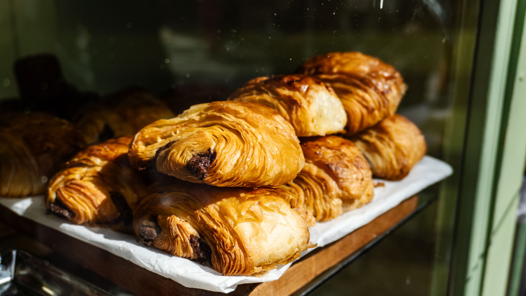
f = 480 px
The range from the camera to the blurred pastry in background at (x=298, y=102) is 0.373 m.
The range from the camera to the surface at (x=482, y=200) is 0.530 m.
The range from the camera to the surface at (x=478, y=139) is 0.517 m.
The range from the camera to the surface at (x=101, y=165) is 0.392 m.
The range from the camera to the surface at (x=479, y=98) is 0.510 m.
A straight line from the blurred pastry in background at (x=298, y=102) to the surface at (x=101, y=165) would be 0.168 m long.
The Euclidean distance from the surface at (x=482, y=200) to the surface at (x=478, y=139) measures 0.068 m.
